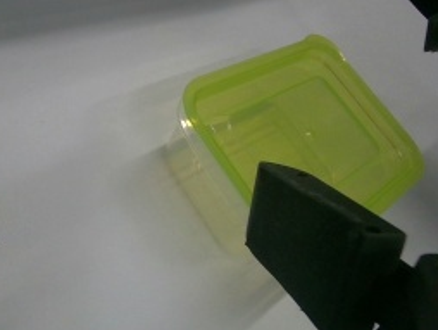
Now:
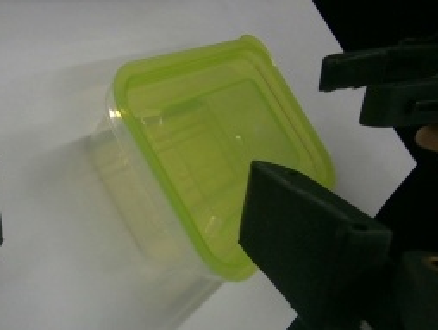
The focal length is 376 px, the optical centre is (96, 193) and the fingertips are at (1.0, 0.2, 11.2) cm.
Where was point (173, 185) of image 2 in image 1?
[245, 184]
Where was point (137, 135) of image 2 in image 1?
[208, 141]
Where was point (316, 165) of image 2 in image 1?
[401, 155]
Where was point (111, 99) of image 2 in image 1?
[182, 111]
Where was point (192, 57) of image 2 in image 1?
[257, 65]
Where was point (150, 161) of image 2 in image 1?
[223, 163]
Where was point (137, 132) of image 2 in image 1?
[207, 138]
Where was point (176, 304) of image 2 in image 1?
[256, 297]
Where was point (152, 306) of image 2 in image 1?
[232, 298]
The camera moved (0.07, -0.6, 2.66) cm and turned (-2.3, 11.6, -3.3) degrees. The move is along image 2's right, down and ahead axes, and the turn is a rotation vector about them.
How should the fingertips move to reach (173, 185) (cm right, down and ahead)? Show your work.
Match in image 1: (245, 184)
Lens distortion: small, but the parallax is too slight for a reliable depth
Estimated depth ~ 16.3 cm
Right of the camera = (x - centre x) * depth / focal length = (173 - 96) * 16.3 / 376 = 3.3 cm
Down from the camera = (y - centre y) * depth / focal length = (185 - 193) * 16.3 / 376 = -0.3 cm
From the fingertips = (right, down, depth) - fingertips = (3.3, -0.3, 16.3) - (1.0, 0.2, 11.2) = (2.3, -0.5, 5.1) cm
Between the fingers? no
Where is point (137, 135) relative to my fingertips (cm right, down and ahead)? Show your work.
Match in image 1: (208, 141)
Lens distortion: small
Without the rotation = (208, 141) rotated by (2.3, -11.6, 3.3) degrees = (132, 132)
Parallax in x = 132 - 137 = -5 px, too small to triangulate
Estimated depth ~ 16.1 cm
Right of the camera = (x - centre x) * depth / focal length = (137 - 96) * 16.1 / 376 = 1.8 cm
Down from the camera = (y - centre y) * depth / focal length = (135 - 193) * 16.1 / 376 = -2.5 cm
From the fingertips = (right, down, depth) - fingertips = (1.8, -2.5, 16.1) - (1.0, 0.2, 11.2) = (0.8, -2.7, 4.9) cm
Between the fingers? no
